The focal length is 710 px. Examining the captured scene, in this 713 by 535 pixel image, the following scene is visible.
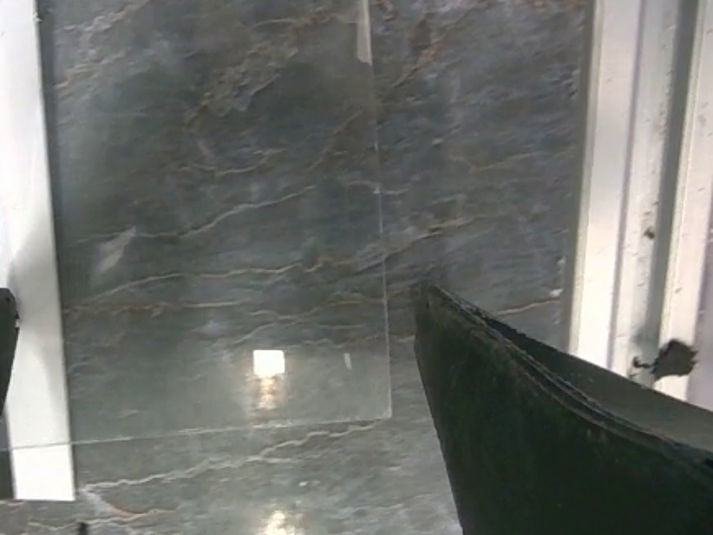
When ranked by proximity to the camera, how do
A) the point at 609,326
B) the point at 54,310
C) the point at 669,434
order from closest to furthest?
the point at 669,434, the point at 54,310, the point at 609,326

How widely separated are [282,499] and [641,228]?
0.128 metres

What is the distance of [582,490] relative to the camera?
89 millimetres

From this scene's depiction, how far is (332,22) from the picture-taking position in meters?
0.135

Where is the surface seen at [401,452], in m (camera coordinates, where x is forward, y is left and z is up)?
(0.172, -0.009, -0.043)

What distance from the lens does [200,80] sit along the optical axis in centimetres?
13.5

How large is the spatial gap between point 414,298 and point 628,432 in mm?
79

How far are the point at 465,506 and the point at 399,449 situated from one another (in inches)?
1.69

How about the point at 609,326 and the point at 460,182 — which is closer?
the point at 460,182

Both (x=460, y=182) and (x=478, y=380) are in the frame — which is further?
(x=460, y=182)

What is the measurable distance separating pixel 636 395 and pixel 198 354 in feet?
0.297

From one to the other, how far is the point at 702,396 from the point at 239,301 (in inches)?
5.90

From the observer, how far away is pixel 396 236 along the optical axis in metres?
0.153

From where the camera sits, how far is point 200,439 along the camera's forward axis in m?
0.163

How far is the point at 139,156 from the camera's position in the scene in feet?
0.454

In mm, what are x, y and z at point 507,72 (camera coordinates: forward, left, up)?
(144, -29, 38)

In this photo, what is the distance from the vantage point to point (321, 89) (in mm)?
140

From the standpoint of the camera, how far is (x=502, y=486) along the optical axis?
112 millimetres

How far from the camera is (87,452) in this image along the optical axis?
16.0cm

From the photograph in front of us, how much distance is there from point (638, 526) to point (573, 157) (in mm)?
89

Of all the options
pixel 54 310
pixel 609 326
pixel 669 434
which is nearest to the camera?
pixel 669 434

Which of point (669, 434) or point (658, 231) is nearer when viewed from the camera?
point (669, 434)

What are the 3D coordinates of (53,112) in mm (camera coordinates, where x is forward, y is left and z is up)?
(132, 61, 31)
